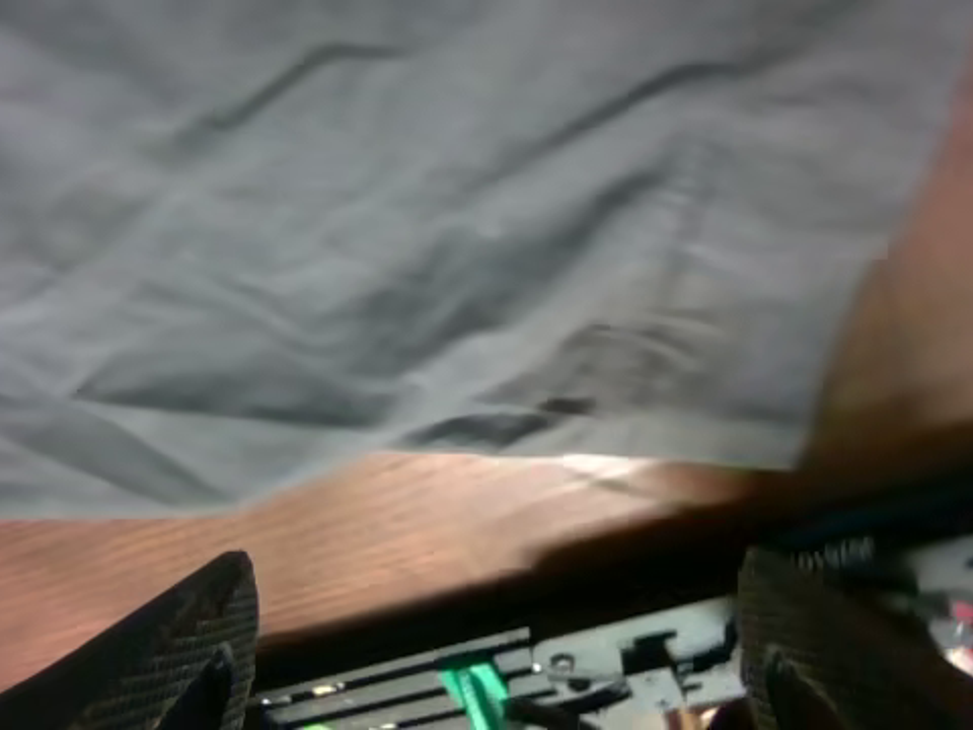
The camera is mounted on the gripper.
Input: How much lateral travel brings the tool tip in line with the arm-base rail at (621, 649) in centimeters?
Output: right: 4.6
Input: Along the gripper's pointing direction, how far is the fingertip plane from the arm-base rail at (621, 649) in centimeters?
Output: 10.0
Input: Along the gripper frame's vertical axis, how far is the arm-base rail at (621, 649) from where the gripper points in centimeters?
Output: down: 12.0
